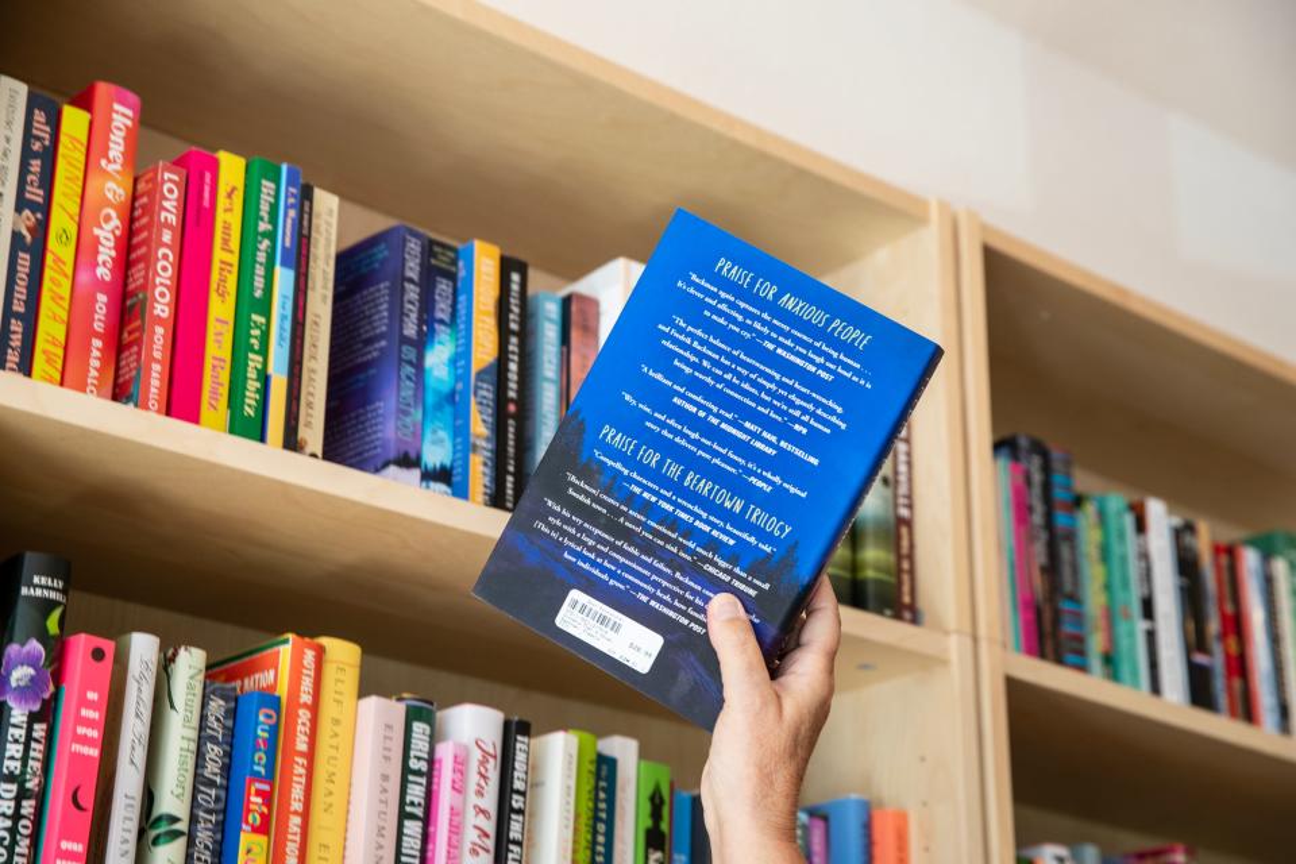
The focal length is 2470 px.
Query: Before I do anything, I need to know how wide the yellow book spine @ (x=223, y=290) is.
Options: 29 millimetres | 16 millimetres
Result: 16 millimetres
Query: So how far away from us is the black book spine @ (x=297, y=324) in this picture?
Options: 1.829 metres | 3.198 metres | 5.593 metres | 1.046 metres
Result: 1.829 metres
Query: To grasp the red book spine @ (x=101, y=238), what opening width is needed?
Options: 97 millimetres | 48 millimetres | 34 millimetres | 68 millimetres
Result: 34 millimetres
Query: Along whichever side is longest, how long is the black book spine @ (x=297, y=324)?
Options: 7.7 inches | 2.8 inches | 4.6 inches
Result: 7.7 inches
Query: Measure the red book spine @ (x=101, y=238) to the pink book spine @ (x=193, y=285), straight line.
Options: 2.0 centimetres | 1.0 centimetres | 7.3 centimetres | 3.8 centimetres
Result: 7.3 centimetres
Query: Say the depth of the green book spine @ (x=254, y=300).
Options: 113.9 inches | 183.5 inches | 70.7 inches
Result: 70.7 inches
